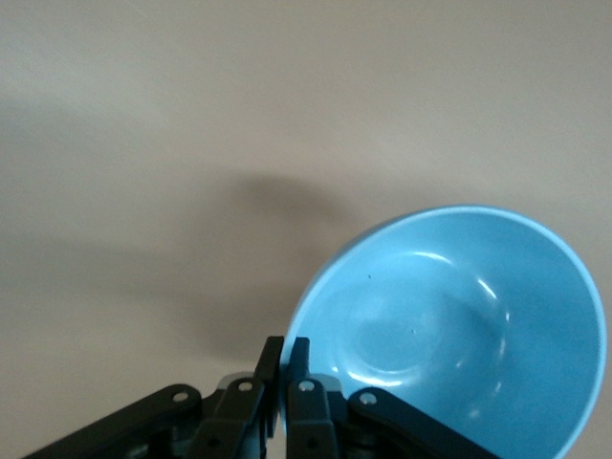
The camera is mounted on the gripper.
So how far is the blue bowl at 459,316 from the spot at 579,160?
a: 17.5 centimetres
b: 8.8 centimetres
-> a
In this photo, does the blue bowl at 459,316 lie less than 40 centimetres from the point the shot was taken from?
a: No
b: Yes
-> b
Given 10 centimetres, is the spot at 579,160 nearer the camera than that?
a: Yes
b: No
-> b
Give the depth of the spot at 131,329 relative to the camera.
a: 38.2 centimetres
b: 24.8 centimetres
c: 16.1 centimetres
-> b
